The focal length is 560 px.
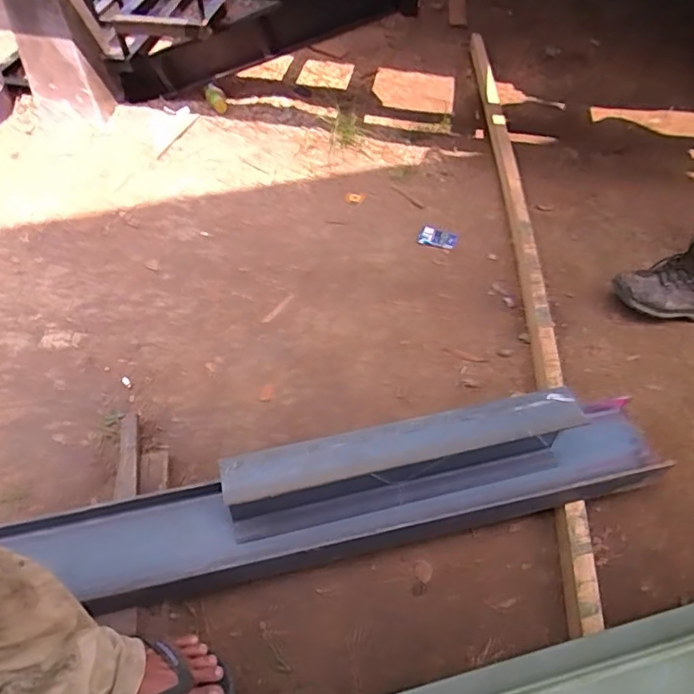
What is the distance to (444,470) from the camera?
38.29 inches

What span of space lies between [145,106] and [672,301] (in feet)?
5.605

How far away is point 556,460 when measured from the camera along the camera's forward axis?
1.020 metres

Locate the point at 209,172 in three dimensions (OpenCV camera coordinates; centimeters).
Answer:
(-42.7, -54.0, 173.0)

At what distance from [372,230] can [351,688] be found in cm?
112.1

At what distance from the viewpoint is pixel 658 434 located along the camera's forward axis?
46.57 inches

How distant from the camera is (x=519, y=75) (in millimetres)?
2521

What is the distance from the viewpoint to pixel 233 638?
889mm

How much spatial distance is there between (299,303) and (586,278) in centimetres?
79.0

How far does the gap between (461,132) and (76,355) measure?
4.794ft

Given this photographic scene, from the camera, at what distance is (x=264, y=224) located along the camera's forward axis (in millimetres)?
1598

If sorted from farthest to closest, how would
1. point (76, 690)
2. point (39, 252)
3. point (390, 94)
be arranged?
1. point (390, 94)
2. point (39, 252)
3. point (76, 690)

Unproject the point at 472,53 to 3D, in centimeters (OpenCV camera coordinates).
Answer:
(50.0, -116.1, 221.2)

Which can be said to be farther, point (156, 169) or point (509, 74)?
point (509, 74)

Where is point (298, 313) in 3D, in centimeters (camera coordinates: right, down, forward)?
(-12.0, -8.2, 136.9)

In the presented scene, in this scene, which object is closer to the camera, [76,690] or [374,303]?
[76,690]

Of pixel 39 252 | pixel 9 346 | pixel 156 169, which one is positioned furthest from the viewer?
pixel 156 169

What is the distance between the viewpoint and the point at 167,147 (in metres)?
1.792

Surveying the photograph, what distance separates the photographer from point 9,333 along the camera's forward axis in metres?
1.278

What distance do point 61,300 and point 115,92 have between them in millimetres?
905

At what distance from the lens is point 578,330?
1.378m

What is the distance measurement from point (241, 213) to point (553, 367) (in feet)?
3.145

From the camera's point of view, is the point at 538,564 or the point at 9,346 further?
the point at 9,346
